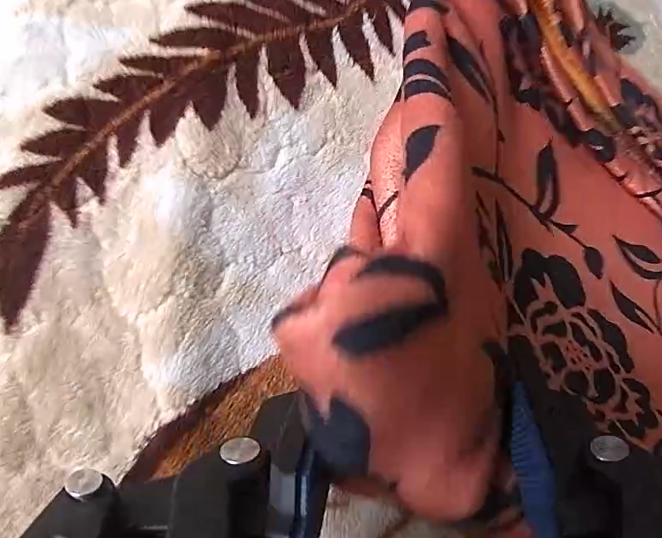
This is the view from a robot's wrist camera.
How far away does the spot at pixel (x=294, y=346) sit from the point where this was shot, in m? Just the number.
0.088
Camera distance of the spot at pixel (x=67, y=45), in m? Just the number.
0.137
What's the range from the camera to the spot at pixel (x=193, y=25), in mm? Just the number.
154
